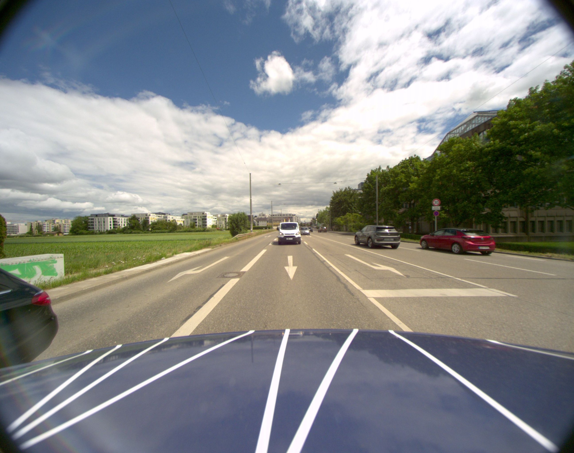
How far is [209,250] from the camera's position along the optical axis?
13620 millimetres

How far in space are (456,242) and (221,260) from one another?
12.6 meters

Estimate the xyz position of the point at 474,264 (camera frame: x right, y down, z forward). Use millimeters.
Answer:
(7917, 1511, 8546)

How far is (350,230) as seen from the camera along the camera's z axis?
48962 millimetres

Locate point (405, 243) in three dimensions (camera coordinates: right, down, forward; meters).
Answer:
(6.66, 0.84, 11.45)

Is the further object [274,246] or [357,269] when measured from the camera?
[274,246]

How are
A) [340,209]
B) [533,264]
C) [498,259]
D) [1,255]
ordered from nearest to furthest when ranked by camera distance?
[533,264]
[498,259]
[1,255]
[340,209]

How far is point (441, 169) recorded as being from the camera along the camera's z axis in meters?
23.1

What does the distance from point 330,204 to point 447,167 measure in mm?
52913

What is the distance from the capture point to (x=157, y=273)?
7419 mm

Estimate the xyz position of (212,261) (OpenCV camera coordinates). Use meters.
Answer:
(-3.69, 1.60, 9.81)

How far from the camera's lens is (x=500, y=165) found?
2206cm

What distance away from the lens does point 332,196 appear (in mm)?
68180

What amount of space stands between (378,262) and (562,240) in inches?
1531

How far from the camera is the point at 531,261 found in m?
9.58

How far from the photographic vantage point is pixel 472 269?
7612mm

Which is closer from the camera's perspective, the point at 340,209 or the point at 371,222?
the point at 371,222

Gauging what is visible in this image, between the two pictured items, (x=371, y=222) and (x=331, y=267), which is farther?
(x=371, y=222)

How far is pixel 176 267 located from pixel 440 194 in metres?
24.8

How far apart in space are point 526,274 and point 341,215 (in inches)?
2413

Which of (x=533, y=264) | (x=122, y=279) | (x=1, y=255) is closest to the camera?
(x=122, y=279)

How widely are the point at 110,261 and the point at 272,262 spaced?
13339 millimetres

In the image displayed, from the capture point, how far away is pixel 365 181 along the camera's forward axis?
39037 mm
